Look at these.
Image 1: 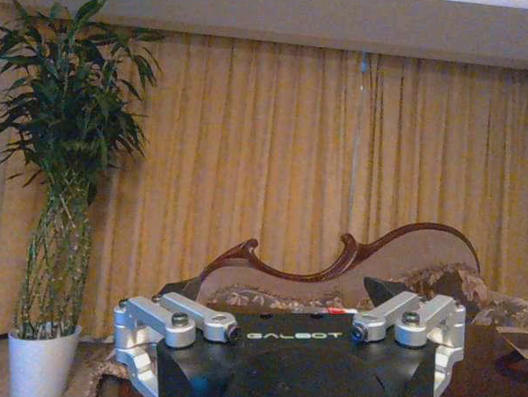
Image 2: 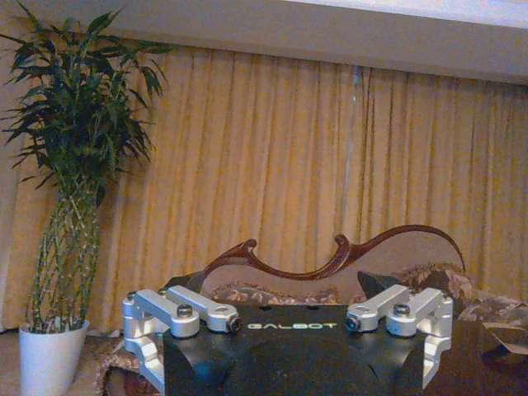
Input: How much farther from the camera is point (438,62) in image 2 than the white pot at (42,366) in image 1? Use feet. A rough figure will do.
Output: 2
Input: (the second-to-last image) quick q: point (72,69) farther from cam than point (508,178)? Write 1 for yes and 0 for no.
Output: 0
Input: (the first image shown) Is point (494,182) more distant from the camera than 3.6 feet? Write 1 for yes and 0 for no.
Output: 1
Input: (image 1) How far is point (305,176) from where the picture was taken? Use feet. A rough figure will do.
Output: 8
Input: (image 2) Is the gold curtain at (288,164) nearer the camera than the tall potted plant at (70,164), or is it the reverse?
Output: tall potted plant
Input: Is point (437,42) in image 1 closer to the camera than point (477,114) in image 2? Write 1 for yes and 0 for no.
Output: 1
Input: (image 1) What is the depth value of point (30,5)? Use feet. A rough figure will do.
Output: 7
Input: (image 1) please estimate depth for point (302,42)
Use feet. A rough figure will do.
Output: 8
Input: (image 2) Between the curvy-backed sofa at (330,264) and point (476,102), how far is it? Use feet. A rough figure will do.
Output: 6
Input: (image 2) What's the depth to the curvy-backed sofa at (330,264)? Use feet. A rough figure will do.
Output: 7
